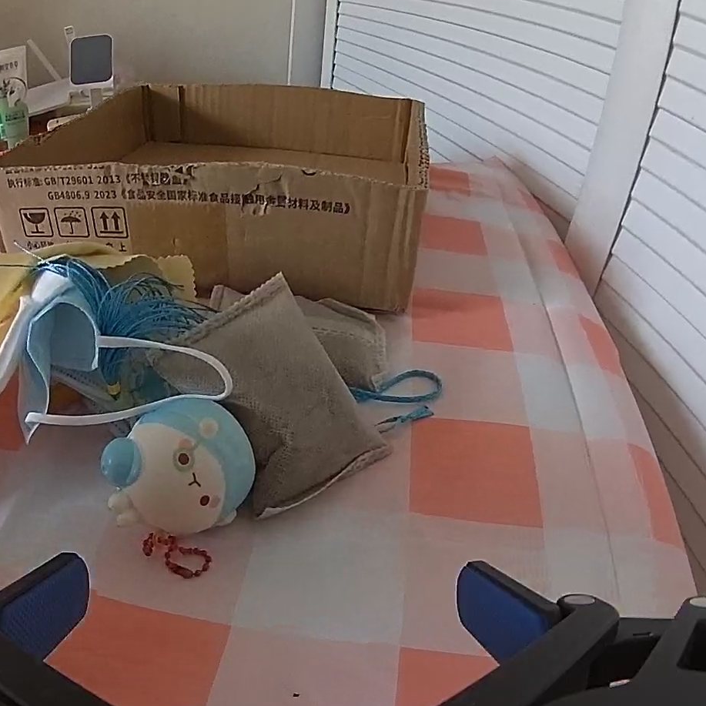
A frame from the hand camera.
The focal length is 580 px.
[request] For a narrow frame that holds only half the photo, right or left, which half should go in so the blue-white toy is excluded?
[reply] right
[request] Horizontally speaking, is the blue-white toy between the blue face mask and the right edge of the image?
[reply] yes
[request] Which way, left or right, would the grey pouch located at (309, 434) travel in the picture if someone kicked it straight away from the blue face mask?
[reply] right
